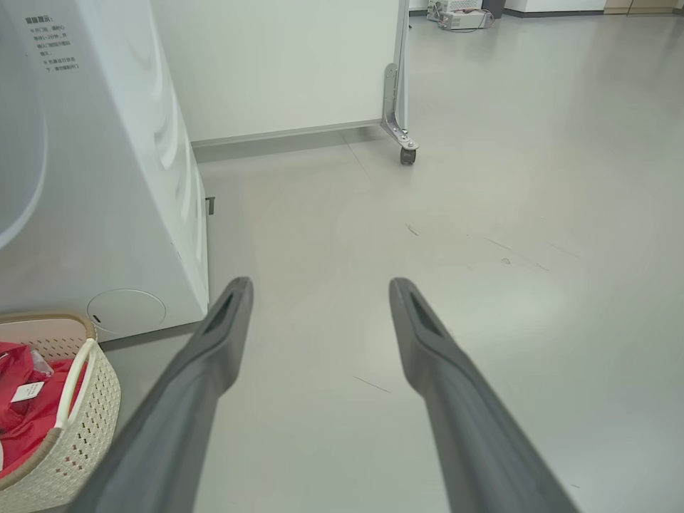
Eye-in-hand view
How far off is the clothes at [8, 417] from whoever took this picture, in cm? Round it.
36 cm
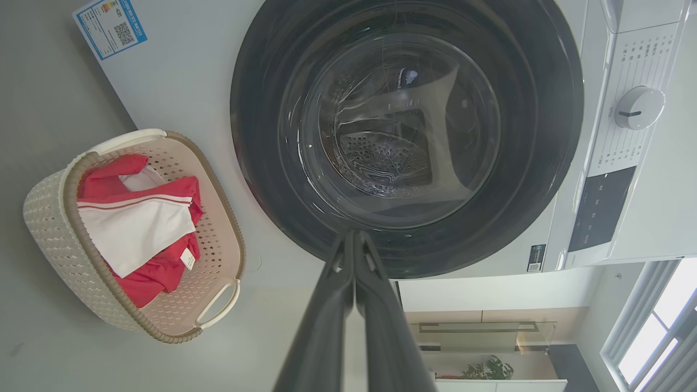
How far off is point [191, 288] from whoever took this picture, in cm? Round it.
41 cm
